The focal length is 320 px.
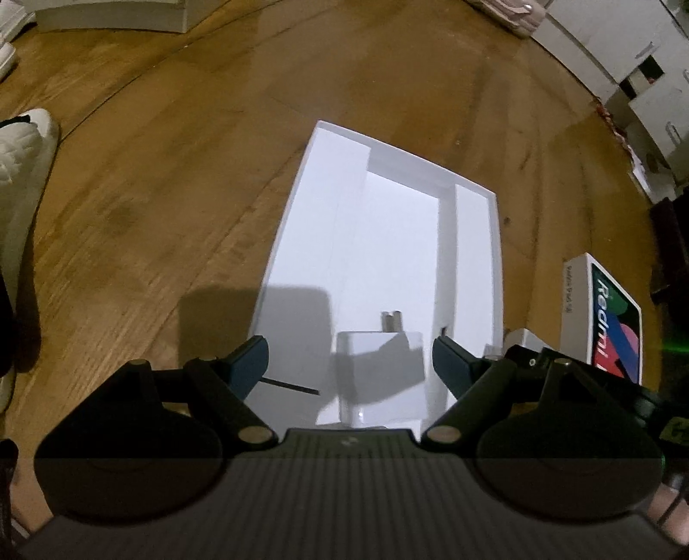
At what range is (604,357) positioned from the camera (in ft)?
0.773

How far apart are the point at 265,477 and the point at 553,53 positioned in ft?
4.117

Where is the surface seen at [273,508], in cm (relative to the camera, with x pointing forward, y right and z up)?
(4.1, -1.3, -3.9)

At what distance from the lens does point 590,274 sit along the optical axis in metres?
0.269

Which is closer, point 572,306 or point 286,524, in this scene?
point 286,524

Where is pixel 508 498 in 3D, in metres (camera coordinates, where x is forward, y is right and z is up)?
(0.041, 0.027, -0.039)

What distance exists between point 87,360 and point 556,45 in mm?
1307

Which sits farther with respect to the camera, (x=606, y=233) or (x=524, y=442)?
(x=606, y=233)

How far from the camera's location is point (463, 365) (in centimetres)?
11.2

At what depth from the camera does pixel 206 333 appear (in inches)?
6.88

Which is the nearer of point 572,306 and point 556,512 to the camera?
point 556,512

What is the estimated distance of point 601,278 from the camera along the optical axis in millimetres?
276

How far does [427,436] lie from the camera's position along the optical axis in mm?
64

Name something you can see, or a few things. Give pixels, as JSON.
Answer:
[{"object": "thin dark pin", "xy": [288, 386]}, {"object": "white shoe", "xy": [22, 159]}]

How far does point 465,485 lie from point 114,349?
197 millimetres

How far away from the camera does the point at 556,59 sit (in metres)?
0.736

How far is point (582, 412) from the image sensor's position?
0.059m

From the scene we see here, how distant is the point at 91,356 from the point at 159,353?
0.166 ft
